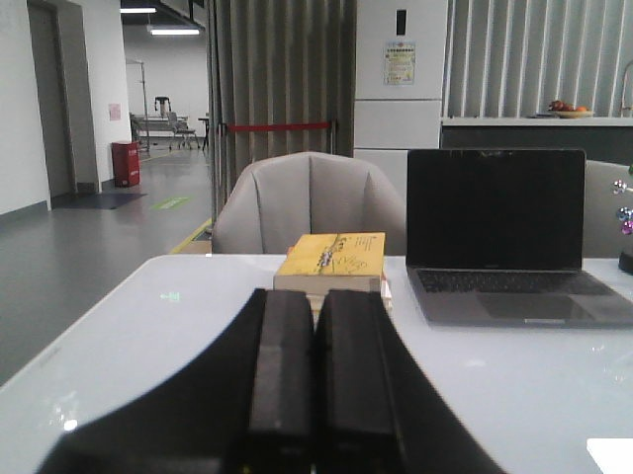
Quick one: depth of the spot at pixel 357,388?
8.0cm
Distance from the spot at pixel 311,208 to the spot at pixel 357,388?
115.0cm
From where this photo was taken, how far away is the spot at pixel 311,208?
122.9cm
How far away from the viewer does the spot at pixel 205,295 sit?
74.9cm
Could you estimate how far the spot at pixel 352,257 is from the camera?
71.1cm
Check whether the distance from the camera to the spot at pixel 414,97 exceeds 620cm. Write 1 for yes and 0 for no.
0
